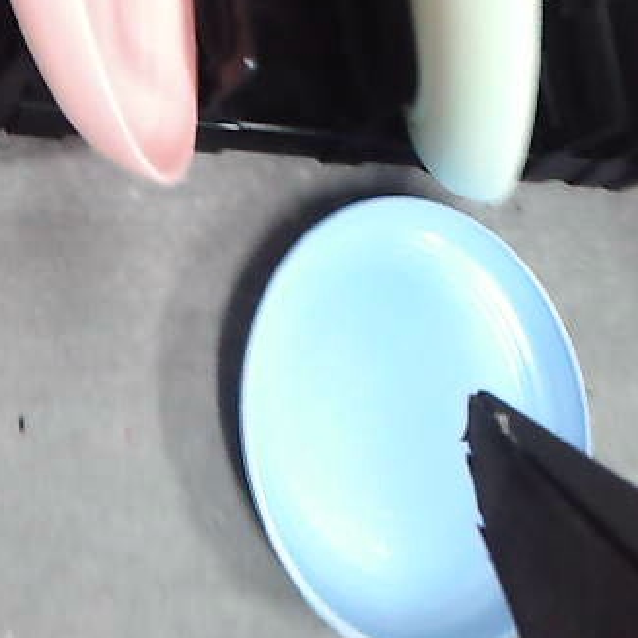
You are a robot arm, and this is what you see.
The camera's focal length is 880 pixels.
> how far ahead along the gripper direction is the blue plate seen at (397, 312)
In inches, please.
10.9
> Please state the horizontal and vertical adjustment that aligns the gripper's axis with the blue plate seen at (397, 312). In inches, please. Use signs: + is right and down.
3.3, 4.9
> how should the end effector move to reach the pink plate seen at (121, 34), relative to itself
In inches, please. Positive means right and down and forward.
-1.5, -0.7, 8.7
